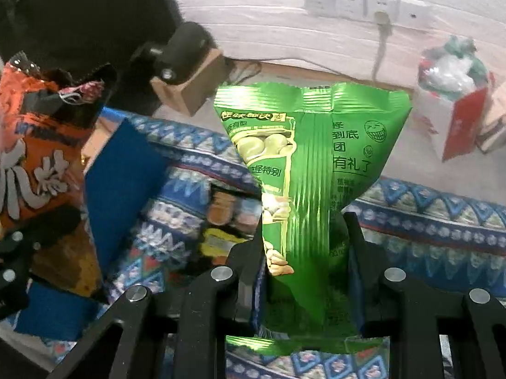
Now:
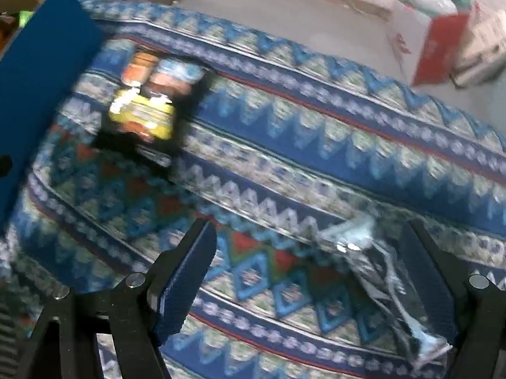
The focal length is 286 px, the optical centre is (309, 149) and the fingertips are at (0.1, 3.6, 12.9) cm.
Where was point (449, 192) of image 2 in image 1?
[487, 276]
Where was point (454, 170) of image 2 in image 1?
[490, 258]
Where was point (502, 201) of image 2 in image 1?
out of view
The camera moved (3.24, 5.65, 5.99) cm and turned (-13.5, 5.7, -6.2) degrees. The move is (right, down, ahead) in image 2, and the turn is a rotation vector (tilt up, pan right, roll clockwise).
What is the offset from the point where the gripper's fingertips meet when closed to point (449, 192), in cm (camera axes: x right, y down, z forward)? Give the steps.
Match in image 1: (487, 276)
Lens distortion: too large to triangulate
Depth by eye ≈ 22.9 cm
Right of the camera ≈ 12.4 cm
Down from the camera ≈ 3.8 cm
From the fingertips = (right, down, depth) − fingertips = (12.4, 3.8, 22.9) − (0.1, 3.6, 12.9) = (12.3, 0.2, 10.0) cm
Would the fingertips close on that exact spot? no
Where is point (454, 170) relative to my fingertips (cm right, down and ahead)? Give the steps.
Match in image 1: (490, 258)
Lens distortion: too large to triangulate
Depth by eye ≈ 23.0 cm
Right of the camera ≈ 12.9 cm
Down from the camera ≈ 1.9 cm
From the fingertips = (right, down, depth) − fingertips = (12.9, 1.9, 23.0) − (0.1, 3.6, 12.9) = (12.8, -1.7, 10.1) cm
Would the fingertips close on that exact spot? no
